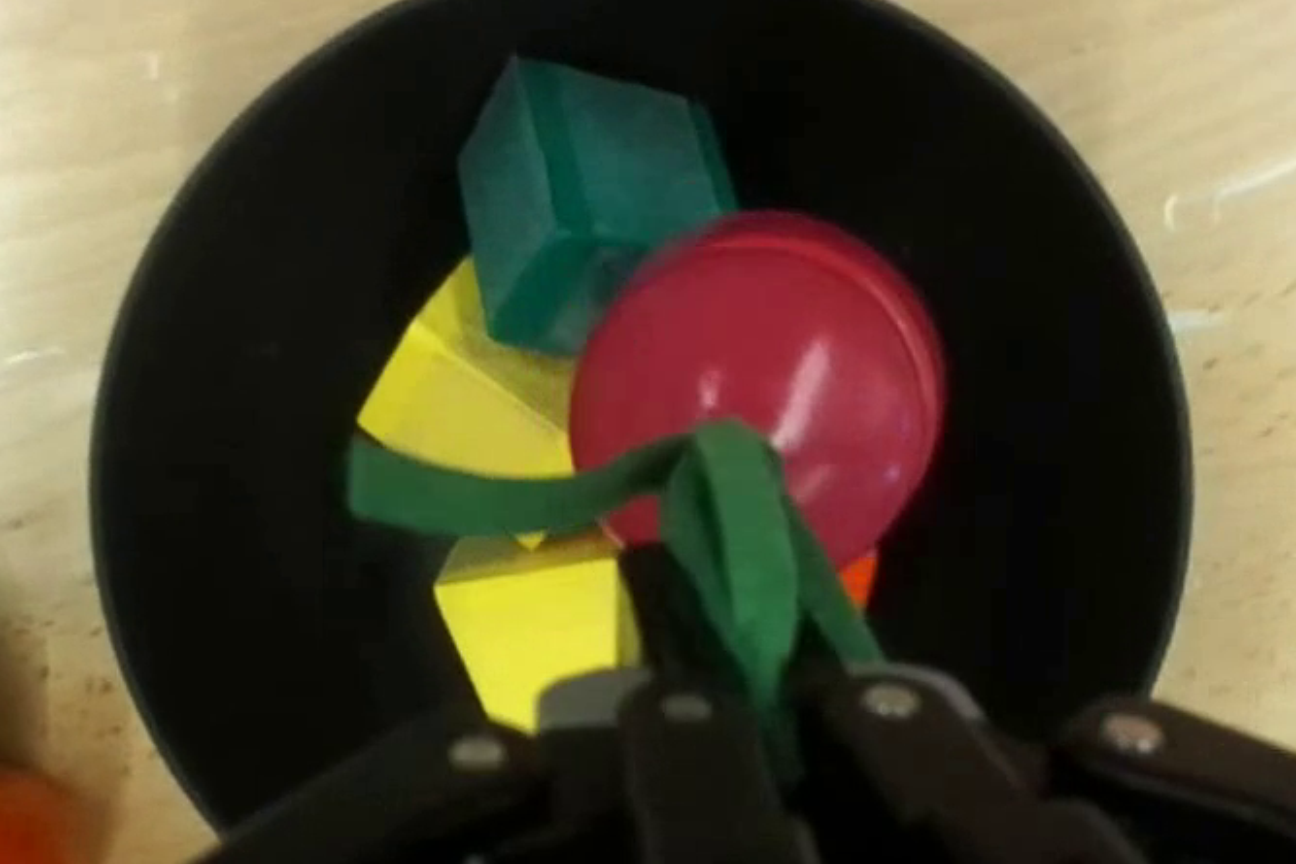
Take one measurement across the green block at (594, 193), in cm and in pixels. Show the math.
Actual size ≈ 4.6 cm
Edges: (553, 356), (623, 81)
Apparent size = √((623 − 553)² + (356 − 81)²) = 284 px
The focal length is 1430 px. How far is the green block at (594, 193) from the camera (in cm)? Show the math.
Distance = focal length × actual size / apparent size = 1430 × 4.6 / 284 = 23.2 cm
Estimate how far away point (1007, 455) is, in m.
0.249
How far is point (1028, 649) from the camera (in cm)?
24.3
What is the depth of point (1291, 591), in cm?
28.7
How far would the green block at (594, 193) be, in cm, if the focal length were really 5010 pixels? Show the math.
Distance = focal length × actual size / apparent size = 5010 × 4.6 / 284 = 81.1 cm
